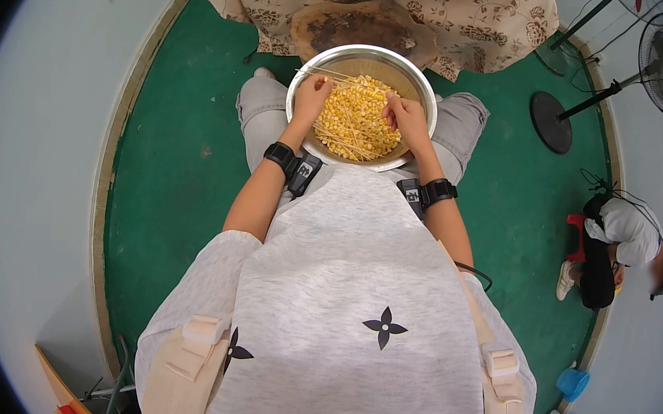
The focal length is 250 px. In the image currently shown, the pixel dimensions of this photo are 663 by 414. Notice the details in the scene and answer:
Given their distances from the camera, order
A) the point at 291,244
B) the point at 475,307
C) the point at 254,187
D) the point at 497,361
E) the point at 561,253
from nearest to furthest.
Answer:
1. the point at 497,361
2. the point at 475,307
3. the point at 291,244
4. the point at 254,187
5. the point at 561,253

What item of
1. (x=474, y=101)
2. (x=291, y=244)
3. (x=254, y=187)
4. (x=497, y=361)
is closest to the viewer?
(x=497, y=361)

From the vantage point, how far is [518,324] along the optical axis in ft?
3.273

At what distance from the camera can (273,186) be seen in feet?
1.246

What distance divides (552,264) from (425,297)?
1.447m

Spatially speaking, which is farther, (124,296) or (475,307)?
(124,296)

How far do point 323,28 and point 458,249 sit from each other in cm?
77.5

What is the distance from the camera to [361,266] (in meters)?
0.229

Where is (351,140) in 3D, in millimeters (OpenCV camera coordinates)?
(43, -143, 521)

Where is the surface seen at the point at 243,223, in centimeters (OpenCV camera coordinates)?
(-12.5, 2.3, 33.9)

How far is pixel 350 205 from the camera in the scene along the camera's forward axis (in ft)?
1.159

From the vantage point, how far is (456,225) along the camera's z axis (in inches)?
14.01

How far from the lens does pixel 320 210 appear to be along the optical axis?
33.9 centimetres

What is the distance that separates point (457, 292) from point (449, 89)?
1181mm

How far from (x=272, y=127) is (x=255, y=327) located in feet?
1.367

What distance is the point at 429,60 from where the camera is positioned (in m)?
0.657

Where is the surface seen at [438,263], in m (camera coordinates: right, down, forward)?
(0.112, 0.060, 0.241)

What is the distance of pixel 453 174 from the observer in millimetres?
460

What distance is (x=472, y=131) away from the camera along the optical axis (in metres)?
0.485

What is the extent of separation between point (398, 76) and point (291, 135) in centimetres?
29.0

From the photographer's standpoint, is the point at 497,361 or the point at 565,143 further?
the point at 565,143

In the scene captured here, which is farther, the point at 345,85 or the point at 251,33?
the point at 251,33

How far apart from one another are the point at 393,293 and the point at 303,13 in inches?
36.15
